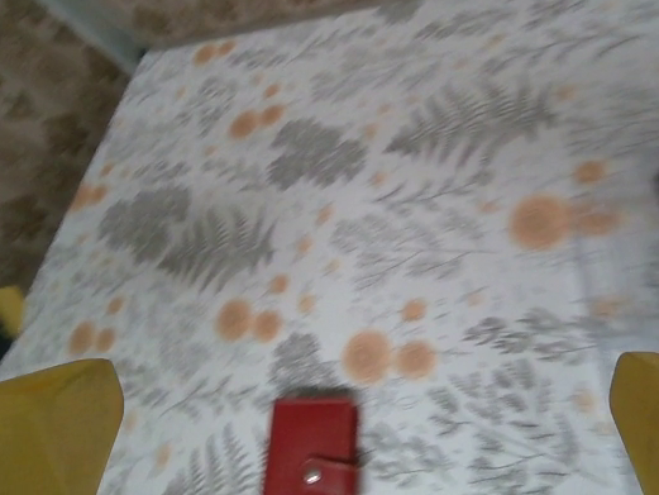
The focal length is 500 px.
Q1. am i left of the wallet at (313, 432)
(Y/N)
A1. N

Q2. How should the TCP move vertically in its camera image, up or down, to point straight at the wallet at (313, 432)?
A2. down

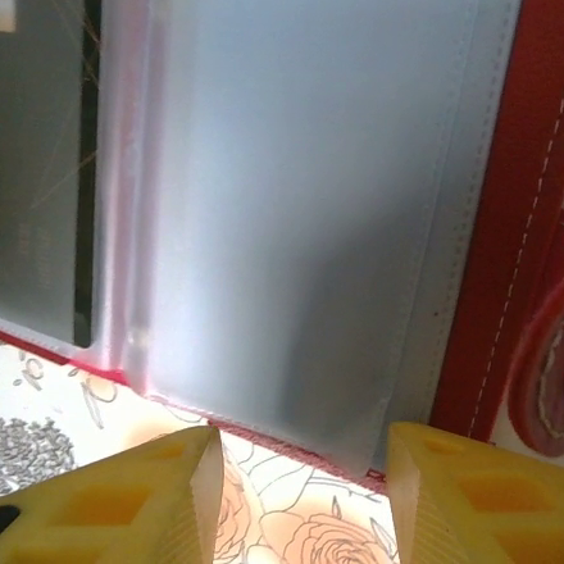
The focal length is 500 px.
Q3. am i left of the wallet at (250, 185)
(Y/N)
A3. N

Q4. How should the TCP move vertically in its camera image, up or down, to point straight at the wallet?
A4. up

